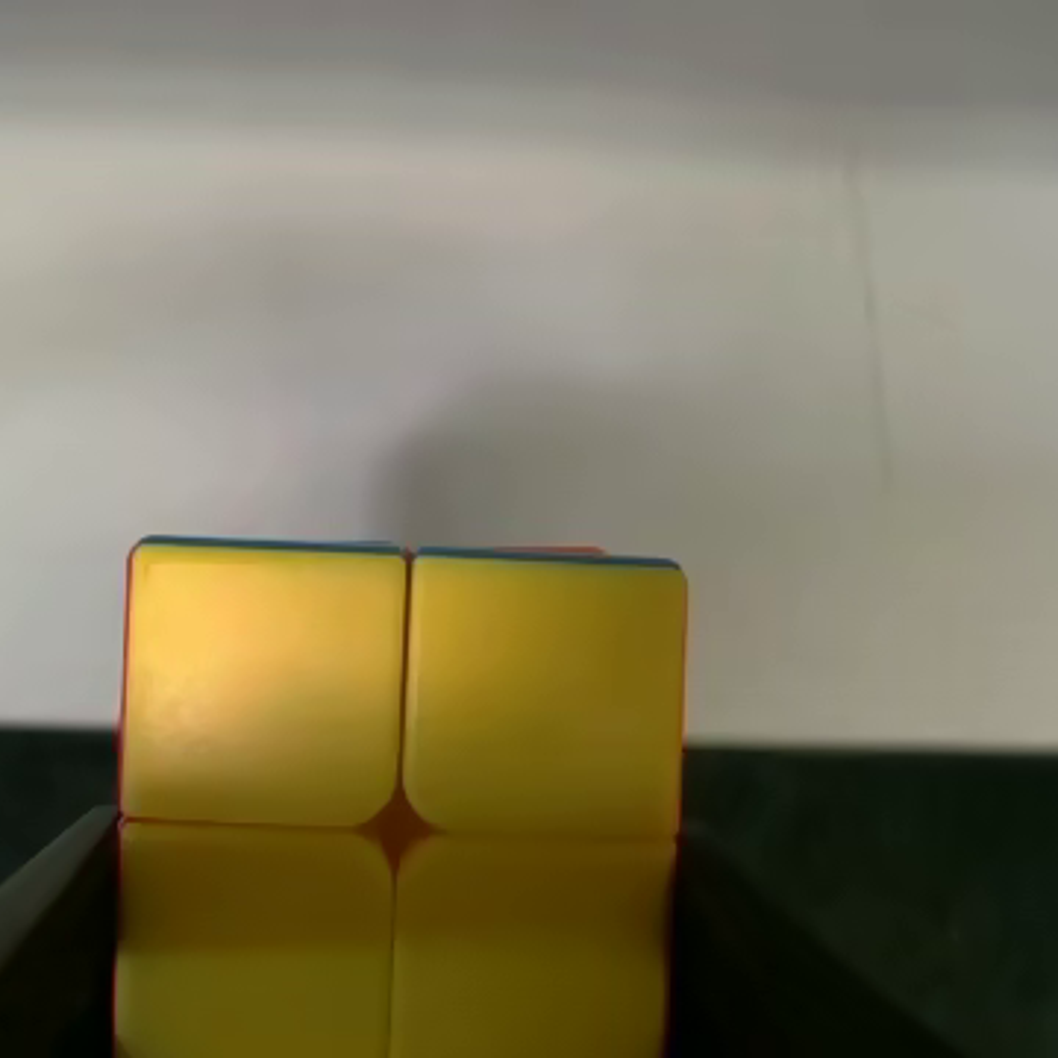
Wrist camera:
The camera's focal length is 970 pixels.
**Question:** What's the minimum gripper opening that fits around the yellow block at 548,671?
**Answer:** Close to 1.0 inches.

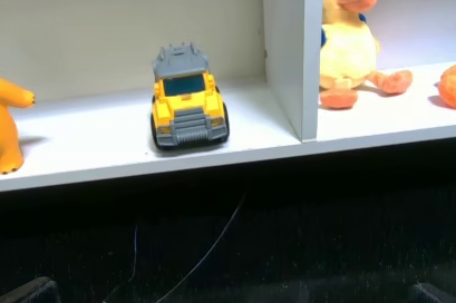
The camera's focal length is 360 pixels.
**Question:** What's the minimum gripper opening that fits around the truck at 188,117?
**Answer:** Close to 2.1 inches.

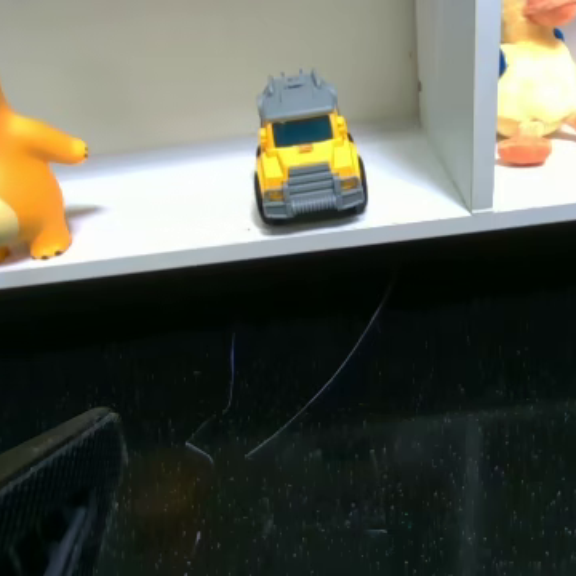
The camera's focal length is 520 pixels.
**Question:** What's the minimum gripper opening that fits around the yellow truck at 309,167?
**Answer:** Close to 2.1 inches.

